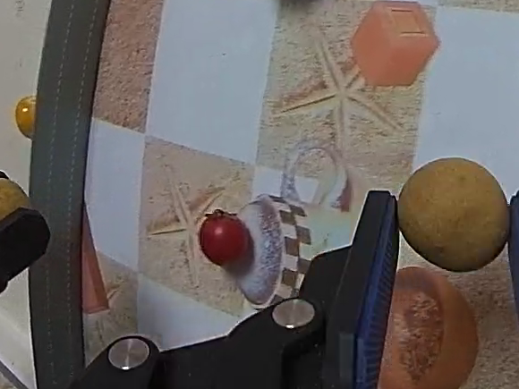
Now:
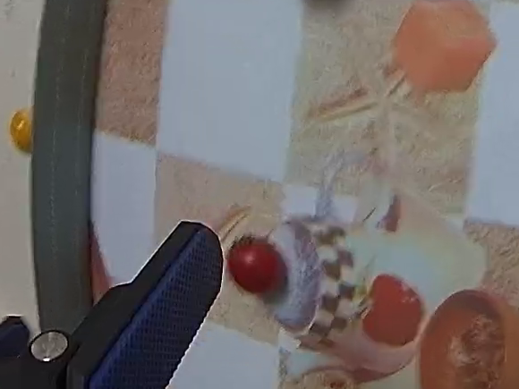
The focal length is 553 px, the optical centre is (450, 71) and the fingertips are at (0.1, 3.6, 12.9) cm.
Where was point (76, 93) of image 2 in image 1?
[76, 84]
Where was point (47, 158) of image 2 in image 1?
[47, 142]
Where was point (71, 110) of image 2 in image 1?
[71, 99]
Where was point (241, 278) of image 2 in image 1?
[209, 251]
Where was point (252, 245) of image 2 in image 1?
[222, 220]
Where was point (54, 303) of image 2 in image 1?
[44, 277]
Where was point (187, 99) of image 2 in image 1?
[174, 90]
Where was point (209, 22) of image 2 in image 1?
[197, 21]
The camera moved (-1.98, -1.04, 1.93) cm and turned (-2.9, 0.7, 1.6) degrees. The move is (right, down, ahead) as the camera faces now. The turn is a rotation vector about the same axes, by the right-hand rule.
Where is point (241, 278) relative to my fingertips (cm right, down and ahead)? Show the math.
Same point in image 1: (209, 251)
Lens distortion: large, but it mostly cancels out here
Corrected for the turn = (209, 251) rotated by (2.9, -0.7, -1.6) degrees = (209, 228)
Disparity in y = 228 − 278 = -50 px
Pixels from centre = 228 − 71 = 157 px
Depth = (focal length × move down − pixels from centre × move ahead) ÷ disparity = (553 × (-1.04) − 157 × 1.93) ÷ (-50) = (-575.12 − 303.01) ÷ (-50) = -878.13 ÷ (-50) = 17.6 cm
Right of the camera ≈ -7.4 cm
Down from the camera ≈ 7.3 cm
From the fingertips = (right, down, depth) − fingertips = (-7.4, 7.3, 17.6) − (0.1, 3.6, 12.9) = (-7.5, 3.7, 4.7) cm
Between the fingers? no
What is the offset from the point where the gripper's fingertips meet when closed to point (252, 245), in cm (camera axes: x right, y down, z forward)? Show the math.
Same point in image 1: (222, 220)
Lens distortion: large, but it mostly cancels out here
Corrected for the turn = (222, 220) rotated by (2.9, -0.7, -1.6) degrees = (221, 197)
Disparity in y = 197 − 245 = -48 px
Pixels from centre = 197 − 71 = 126 px
Depth = (focal length × move down − pixels from centre × move ahead) ÷ disparity = (553 × (-1.04) − 126 × 1.93) ÷ (-48) = (-575.12 − 243.18) ÷ (-48) = -818.3 ÷ (-48) = 17.0 cm
Right of the camera ≈ -6.6 cm
Down from the camera ≈ 5.8 cm
From the fingertips = (right, down, depth) − fingertips = (-6.6, 5.8, 17.0) − (0.1, 3.6, 12.9) = (-6.7, 2.2, 4.1) cm
Between the fingers? no
